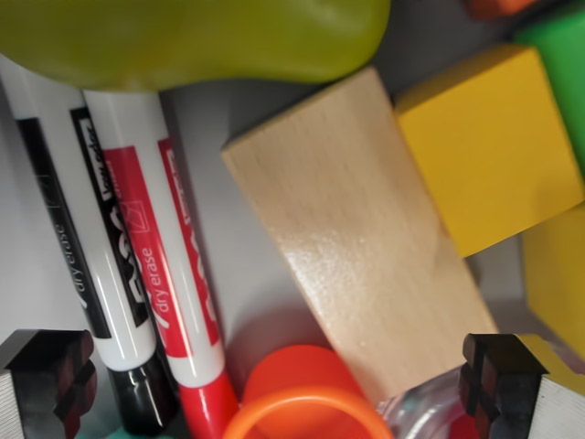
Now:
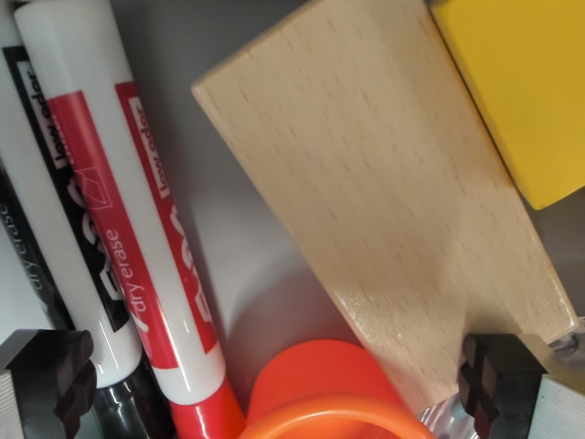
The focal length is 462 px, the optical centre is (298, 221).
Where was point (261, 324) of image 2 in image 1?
[254, 327]
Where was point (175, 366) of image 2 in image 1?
[185, 355]
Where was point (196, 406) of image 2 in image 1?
[200, 389]
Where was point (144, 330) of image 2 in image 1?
[165, 326]
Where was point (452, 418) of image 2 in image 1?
[402, 410]
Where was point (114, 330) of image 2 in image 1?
[136, 326]
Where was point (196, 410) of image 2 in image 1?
[200, 392]
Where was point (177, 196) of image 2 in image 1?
[194, 223]
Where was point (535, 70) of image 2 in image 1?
[465, 161]
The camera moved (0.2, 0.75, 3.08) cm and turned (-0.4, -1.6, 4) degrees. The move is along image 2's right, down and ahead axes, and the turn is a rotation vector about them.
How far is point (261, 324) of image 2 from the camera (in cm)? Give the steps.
Match in image 1: (254, 327)
Lens distortion: small
Without the rotation = (254, 327) rotated by (0.4, 1.6, -4) degrees = (274, 326)
Parallax in x = 274 - 261 = 13 px
Pixels from centre = 274 - 298 = -24 px
Depth = (focal length * move right - pixels from centre * move ahead) / parallax = (462 * 0.2 - (-24) * 3.08) / 13 = (92.4 - (-73.92)) / 13 = 166.32 / 13 = 12.8 cm
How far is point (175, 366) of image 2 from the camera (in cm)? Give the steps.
Match in image 1: (185, 355)
Lens distortion: small
Without the rotation = (185, 355) rotated by (0.4, 1.6, -4) degrees = (208, 358)
Parallax in x = 208 - 175 = 33 px
Pixels from centre = 208 - 298 = -90 px
Depth = (focal length * move right - pixels from centre * move ahead) / parallax = (462 * 0.2 - (-90) * 3.08) / 33 = (92.4 - (-277.2)) / 33 = 369.6 / 33 = 11.2 cm
